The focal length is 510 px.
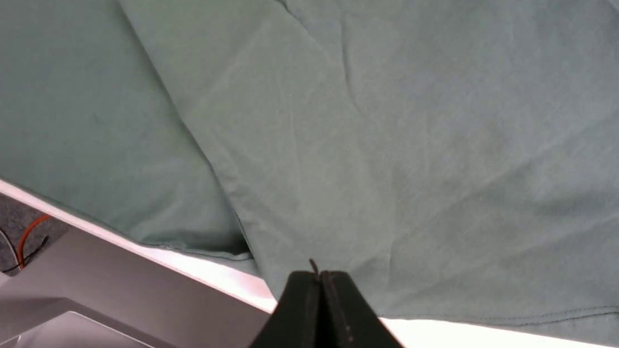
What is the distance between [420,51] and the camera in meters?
0.249

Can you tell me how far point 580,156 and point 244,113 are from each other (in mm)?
165

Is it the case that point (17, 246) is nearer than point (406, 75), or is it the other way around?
point (406, 75)

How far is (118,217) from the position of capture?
0.291 meters

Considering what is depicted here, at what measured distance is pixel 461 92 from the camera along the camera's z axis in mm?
248

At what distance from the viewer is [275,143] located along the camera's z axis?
0.879 feet

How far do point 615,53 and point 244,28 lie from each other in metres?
0.176

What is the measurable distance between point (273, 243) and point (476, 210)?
4.13 inches

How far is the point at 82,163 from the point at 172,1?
4.17 inches

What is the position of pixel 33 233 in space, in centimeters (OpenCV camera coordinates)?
(-70.4, 15.2, 129.4)

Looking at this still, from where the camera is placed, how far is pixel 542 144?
244 millimetres

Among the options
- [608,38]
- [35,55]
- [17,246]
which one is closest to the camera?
[608,38]

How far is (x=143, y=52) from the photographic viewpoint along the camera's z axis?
0.277 meters

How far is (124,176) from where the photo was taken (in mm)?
288

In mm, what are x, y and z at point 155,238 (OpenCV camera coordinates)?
(-88, 37, 287)

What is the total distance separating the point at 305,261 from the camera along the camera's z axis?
269 mm

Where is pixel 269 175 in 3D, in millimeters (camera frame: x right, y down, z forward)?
(-21, 1, 270)

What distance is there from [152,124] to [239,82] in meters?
0.055

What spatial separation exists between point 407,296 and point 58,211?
8.13 inches

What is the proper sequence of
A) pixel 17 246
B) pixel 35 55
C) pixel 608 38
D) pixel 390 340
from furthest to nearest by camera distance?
1. pixel 17 246
2. pixel 35 55
3. pixel 608 38
4. pixel 390 340

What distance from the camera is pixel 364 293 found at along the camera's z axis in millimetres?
267

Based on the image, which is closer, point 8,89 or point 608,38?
point 608,38
